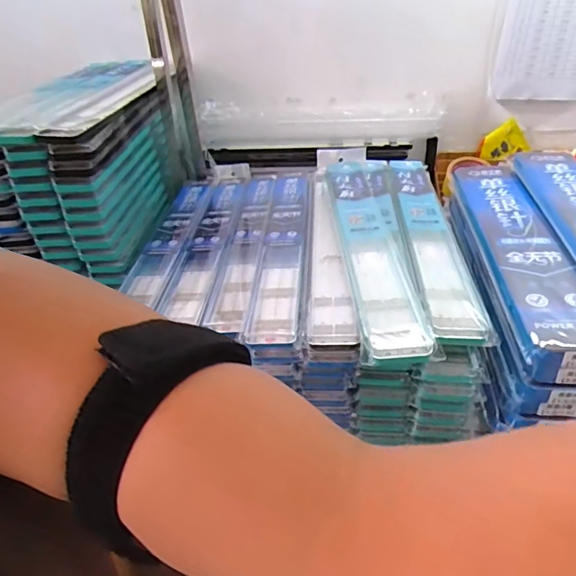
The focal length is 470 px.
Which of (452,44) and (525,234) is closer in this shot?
(525,234)

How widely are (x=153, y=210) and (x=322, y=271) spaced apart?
1.311 ft

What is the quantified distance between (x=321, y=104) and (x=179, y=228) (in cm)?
46.0

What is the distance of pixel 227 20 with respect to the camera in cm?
84.3

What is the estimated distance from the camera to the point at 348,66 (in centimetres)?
95.3

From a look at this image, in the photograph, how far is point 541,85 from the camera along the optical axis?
2.973ft

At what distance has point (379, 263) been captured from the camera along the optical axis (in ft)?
1.83

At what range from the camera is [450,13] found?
34.45 inches

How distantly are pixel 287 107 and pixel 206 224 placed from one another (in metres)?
0.42

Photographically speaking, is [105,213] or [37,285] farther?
[105,213]

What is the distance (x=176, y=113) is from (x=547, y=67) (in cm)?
69.9

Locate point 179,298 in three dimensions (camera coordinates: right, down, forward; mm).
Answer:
(-145, 15, 630)

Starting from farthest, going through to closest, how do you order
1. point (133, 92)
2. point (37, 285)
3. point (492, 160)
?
point (492, 160) > point (133, 92) > point (37, 285)

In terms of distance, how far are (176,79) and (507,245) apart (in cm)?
62.0

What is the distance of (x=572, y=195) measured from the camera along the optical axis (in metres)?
0.63

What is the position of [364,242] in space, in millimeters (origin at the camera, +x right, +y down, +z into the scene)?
(96, -57, 589)

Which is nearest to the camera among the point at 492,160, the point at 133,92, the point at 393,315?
the point at 393,315

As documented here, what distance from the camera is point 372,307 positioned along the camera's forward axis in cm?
48.9

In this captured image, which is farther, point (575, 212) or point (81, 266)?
point (81, 266)

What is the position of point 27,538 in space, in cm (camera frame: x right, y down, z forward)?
(-55.5, 53.2, 100.5)

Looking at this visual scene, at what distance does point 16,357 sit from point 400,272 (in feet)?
1.29

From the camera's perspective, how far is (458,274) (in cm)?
56.6

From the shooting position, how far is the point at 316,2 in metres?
0.90
